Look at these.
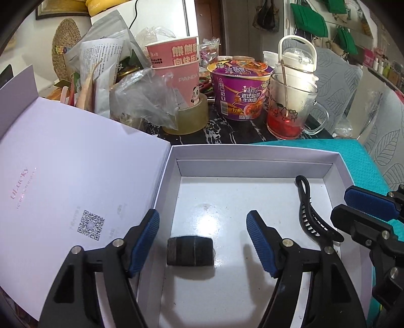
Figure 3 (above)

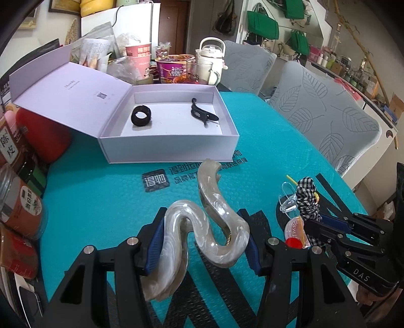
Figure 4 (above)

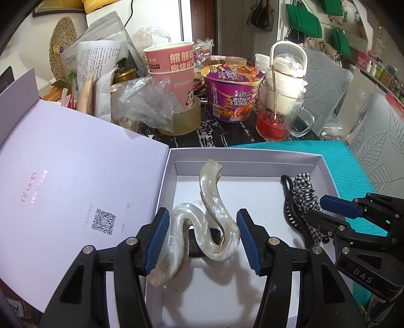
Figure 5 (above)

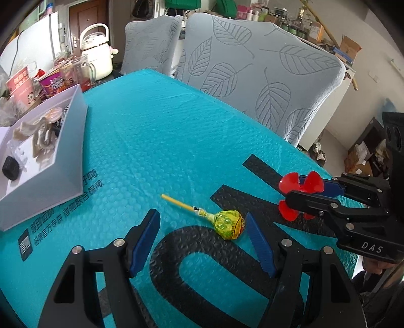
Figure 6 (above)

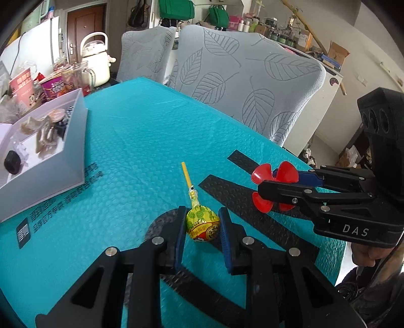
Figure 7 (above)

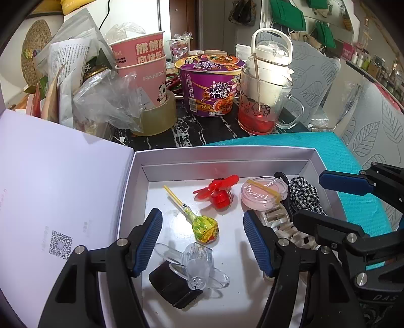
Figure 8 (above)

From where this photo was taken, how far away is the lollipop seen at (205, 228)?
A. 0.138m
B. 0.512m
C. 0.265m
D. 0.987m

A

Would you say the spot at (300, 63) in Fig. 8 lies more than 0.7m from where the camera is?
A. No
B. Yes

A

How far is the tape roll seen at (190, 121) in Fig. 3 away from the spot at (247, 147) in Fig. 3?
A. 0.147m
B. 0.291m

A

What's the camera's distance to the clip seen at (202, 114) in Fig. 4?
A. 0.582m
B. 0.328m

B

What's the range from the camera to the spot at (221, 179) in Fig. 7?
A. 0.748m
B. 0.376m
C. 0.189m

C

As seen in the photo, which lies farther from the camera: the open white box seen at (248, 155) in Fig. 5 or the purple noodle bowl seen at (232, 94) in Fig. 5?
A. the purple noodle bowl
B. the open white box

A

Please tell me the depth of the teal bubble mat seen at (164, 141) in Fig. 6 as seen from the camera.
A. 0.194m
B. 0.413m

A

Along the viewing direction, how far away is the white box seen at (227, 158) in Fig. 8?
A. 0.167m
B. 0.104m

A

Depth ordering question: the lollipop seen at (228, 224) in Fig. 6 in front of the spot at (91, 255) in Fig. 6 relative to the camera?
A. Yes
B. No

B

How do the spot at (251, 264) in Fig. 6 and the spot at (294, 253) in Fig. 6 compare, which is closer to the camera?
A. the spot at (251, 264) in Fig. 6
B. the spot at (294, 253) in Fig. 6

B

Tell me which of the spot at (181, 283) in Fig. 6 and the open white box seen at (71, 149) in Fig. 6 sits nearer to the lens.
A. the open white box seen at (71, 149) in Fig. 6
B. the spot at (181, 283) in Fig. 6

B

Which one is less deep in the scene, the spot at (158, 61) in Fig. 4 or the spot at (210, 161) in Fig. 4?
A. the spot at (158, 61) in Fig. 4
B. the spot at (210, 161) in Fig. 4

B

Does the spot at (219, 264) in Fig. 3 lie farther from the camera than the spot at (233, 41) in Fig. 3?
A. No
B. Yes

A

